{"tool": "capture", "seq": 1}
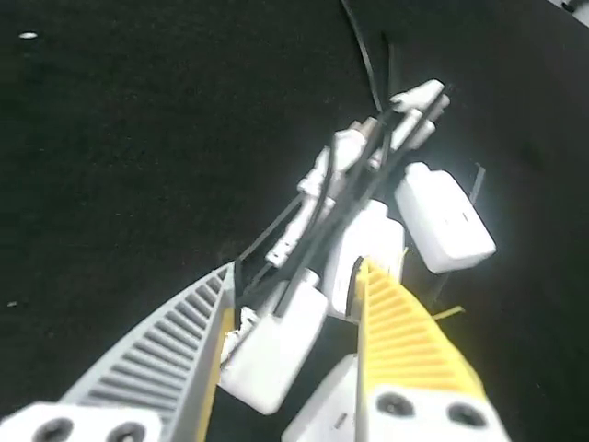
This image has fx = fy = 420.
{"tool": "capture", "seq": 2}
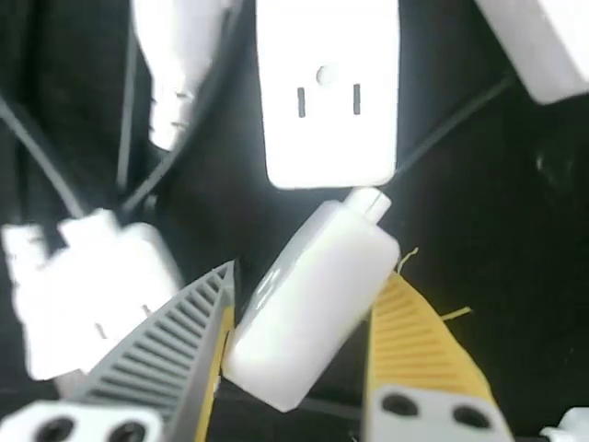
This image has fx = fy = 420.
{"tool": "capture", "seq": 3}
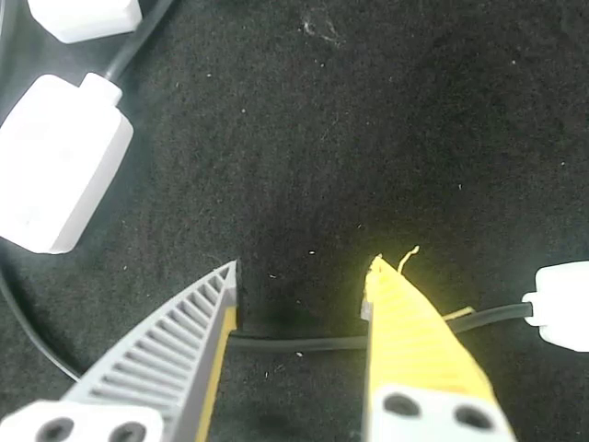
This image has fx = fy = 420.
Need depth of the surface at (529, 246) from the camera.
0.159 metres.
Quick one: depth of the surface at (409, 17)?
0.162 metres.
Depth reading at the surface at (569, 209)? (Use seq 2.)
0.128 metres.
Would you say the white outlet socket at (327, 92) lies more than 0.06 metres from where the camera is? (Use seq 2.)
Yes.
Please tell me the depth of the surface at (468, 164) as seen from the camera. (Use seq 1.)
0.252 metres.
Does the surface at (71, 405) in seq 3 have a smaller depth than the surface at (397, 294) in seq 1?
Yes.
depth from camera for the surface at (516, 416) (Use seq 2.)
0.154 metres.
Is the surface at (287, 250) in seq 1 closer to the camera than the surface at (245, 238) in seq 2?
No.
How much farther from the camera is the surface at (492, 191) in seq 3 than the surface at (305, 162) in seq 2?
0.060 metres.
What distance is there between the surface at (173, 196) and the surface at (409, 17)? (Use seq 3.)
0.112 metres.
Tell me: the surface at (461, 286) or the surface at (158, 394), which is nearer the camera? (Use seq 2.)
The surface at (158, 394).
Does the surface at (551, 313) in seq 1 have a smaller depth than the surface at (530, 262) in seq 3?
No.
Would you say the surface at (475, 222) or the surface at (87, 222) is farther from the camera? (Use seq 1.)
The surface at (475, 222).
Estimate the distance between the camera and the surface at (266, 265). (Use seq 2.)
0.130 metres.
